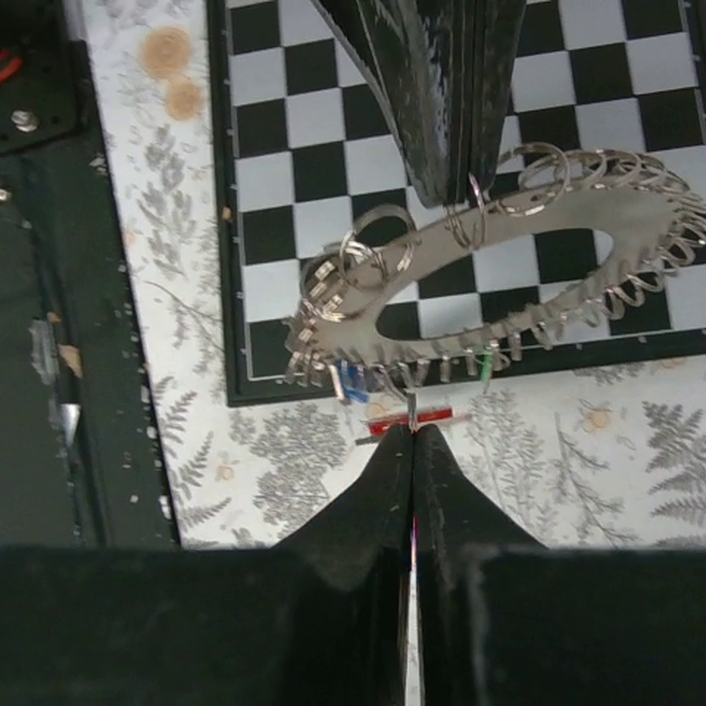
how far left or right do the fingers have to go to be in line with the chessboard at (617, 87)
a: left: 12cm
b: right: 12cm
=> b
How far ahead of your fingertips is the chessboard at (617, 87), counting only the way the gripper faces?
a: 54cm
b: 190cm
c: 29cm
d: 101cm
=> c
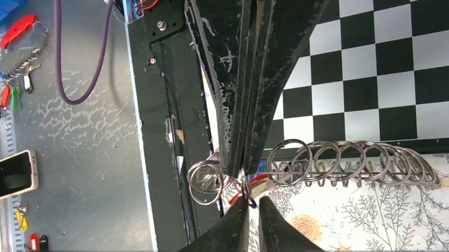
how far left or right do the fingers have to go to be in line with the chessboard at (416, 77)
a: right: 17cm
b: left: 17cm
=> a
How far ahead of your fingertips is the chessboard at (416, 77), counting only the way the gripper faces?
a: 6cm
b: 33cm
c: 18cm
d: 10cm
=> c
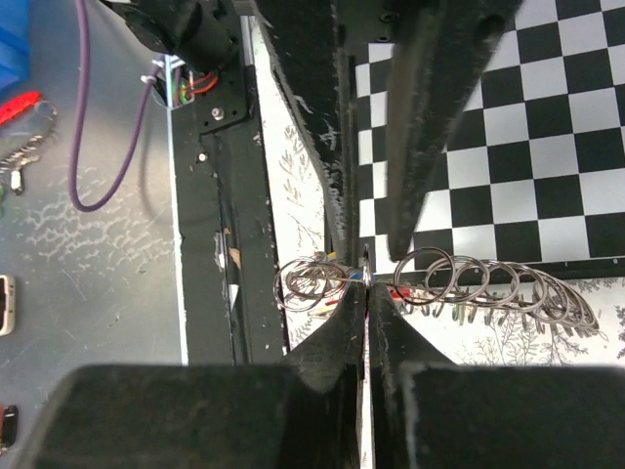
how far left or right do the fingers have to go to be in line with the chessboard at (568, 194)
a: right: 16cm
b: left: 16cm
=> a
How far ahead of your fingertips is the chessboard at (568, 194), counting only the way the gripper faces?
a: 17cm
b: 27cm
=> a
